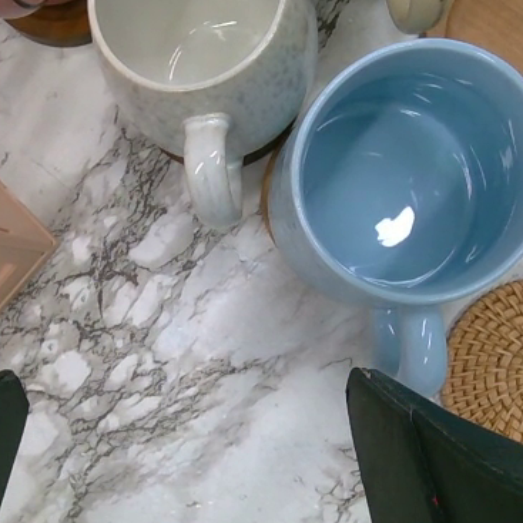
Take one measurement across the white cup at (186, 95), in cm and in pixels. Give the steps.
Physical span ≈ 8.1 cm
Opposite edges: (114, 95), (304, 95)
Span in pixels = 304 − 114 = 190 px
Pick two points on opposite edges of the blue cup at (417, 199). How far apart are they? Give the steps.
Physical span ≈ 8.8 cm
Opposite edges: (298, 124), (515, 261)
Span in pixels = √((515 − 298)² + (261 − 124)²) = 257 px
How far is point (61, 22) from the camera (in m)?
0.305
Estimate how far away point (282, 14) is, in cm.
20.1
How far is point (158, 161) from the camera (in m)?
0.306
